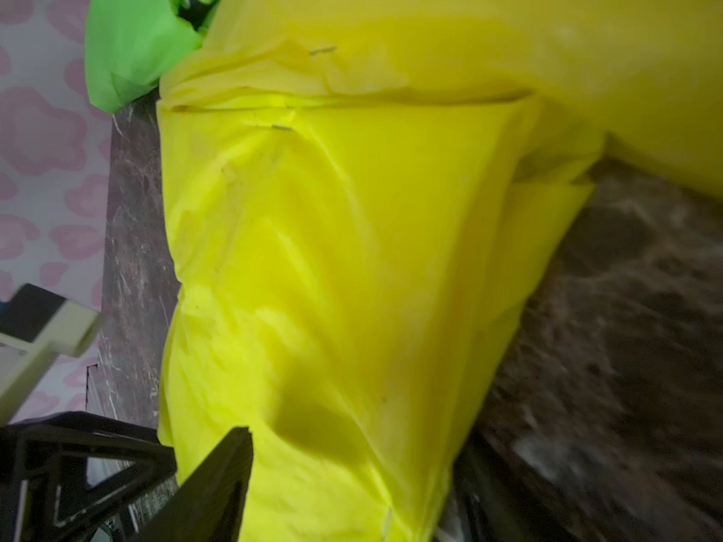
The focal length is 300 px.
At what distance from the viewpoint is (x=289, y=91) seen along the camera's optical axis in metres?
0.094

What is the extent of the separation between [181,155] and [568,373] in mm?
170

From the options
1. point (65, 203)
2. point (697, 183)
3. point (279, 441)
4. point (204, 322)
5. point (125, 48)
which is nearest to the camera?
point (697, 183)

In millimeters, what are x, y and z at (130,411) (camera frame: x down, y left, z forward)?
(157, 276, 348)

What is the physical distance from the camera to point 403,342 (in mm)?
77

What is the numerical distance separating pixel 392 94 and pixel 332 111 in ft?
0.056

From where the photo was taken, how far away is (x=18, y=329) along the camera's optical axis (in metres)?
0.167

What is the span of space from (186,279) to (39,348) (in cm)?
12.1

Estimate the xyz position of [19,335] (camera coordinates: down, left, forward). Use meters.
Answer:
(0.035, 0.200, 0.167)

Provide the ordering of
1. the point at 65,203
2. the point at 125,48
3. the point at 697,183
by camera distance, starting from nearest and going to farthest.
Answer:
1. the point at 697,183
2. the point at 125,48
3. the point at 65,203

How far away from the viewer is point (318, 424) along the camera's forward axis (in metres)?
0.093

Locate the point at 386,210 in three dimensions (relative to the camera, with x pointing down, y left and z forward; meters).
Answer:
(-0.014, -0.006, 0.075)

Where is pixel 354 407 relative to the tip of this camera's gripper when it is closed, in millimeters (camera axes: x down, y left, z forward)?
(-16, -2, -10)

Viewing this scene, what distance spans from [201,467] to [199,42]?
0.145m

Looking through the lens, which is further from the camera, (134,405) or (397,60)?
(134,405)

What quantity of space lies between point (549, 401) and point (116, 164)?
0.433 meters

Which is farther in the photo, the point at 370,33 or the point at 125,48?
the point at 125,48

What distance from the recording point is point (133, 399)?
1.109ft

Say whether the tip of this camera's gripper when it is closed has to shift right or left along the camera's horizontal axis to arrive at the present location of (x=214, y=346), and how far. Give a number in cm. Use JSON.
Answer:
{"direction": "left", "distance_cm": 5.5}

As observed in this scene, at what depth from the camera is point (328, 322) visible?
0.086 metres

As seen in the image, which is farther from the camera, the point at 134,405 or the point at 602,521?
the point at 134,405

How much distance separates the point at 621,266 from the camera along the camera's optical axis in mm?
74

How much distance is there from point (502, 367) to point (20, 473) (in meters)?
0.216

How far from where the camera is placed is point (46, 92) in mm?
319

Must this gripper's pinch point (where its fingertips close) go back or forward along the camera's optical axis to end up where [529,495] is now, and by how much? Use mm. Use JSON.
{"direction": "back", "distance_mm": 26}

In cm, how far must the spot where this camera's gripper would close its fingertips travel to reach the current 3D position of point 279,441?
2.4

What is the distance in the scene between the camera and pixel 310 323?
89 mm
